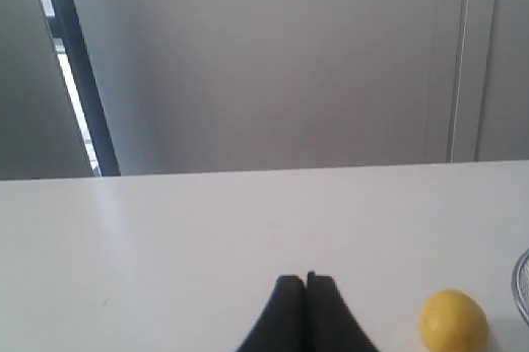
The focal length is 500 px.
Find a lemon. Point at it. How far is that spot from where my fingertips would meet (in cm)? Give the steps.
Where the fingertips would meet: at (304, 311), depth ~ 12.0 cm
Lemon: at (453, 326), depth ~ 40.2 cm
Forward = object depth - fingertip depth = 40.2 - 12.0 = 28.2 cm
Right of the fingertips ~ 12.3 cm
Down from the fingertips ~ 8.6 cm
Distance = sqrt(forward**2 + right**2 + down**2) = sqrt(28.2**2 + 12.3**2 + 8.6**2) = 31.9 cm
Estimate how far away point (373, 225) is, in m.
0.63
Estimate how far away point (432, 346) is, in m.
0.41
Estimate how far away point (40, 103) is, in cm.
109.7
